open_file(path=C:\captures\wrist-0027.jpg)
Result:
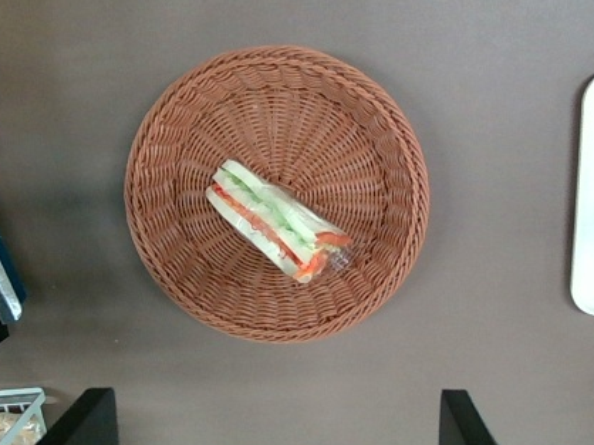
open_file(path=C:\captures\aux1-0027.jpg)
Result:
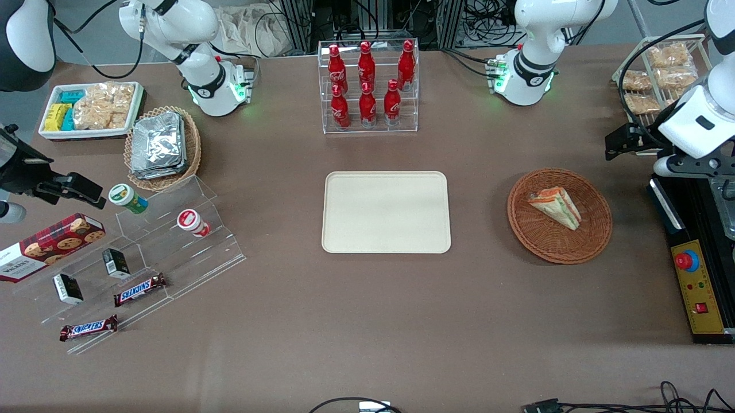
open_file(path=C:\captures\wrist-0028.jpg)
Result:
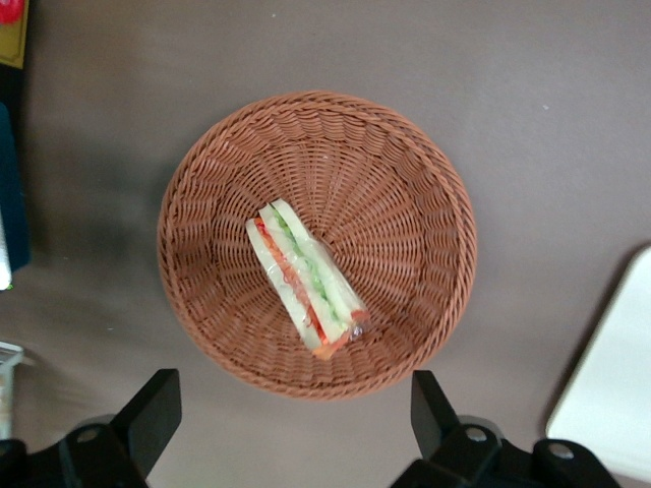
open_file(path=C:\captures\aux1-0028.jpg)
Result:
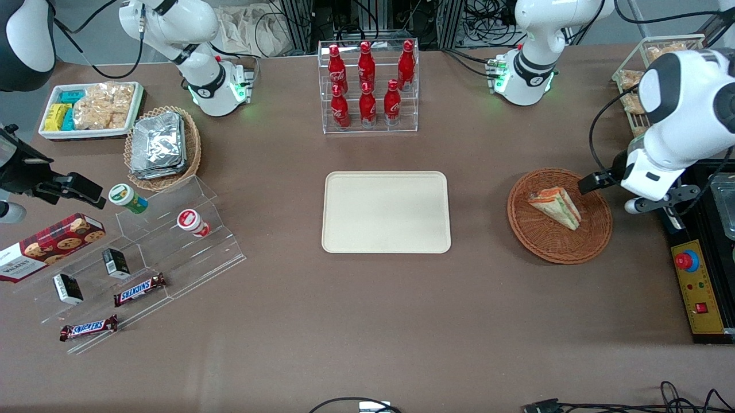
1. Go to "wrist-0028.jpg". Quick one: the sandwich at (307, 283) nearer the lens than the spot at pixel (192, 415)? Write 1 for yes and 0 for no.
1
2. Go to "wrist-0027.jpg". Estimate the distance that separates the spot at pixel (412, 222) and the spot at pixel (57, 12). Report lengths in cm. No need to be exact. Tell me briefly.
Around 40 cm.
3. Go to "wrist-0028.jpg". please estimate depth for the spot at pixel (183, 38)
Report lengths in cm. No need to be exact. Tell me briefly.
37 cm or so.
